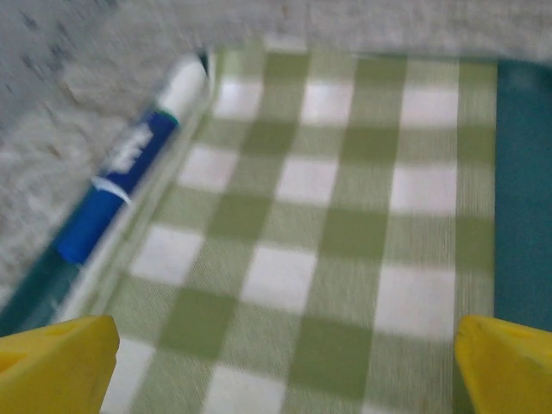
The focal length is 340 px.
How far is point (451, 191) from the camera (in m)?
0.14
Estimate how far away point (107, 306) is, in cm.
13.5
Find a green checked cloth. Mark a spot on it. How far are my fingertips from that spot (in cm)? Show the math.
Where the fingertips would meet: pixel (284, 334), depth ≈ 9.3 cm
Green checked cloth: pixel (345, 224), depth ≈ 14.0 cm
Forward = object depth - fingertip depth = 14.0 - 9.3 = 4.7 cm
Right of the fingertips ≈ 2.6 cm
Down from the fingertips ≈ -2.8 cm
Straight-line distance = sqrt(forward^2 + right^2 + down^2) = sqrt(4.7^2 + 2.6^2 + (-2.8)^2) = 6.1 cm
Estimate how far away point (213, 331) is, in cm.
12.5
